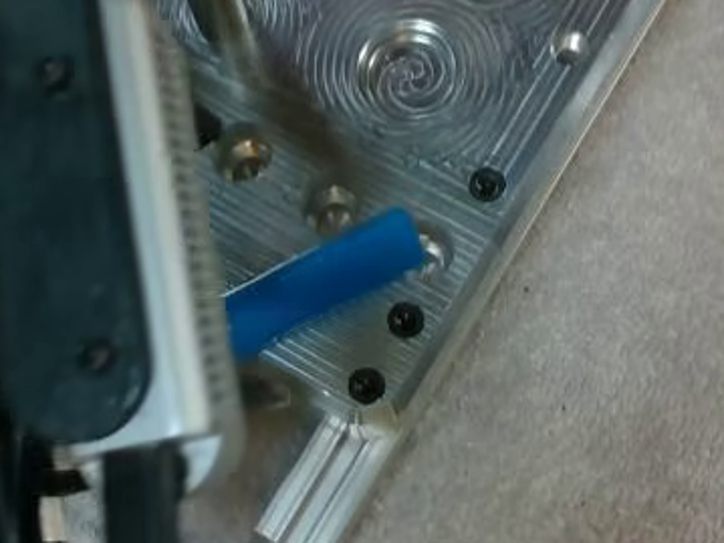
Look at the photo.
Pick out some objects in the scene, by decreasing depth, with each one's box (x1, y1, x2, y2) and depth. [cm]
1. black plastic part: [468, 168, 506, 202], 35.4 cm
2. black plastic part: [387, 301, 426, 339], 34.9 cm
3. black plastic part: [349, 367, 387, 406], 34.6 cm
4. blue cylinder: [226, 208, 424, 361], 33.9 cm

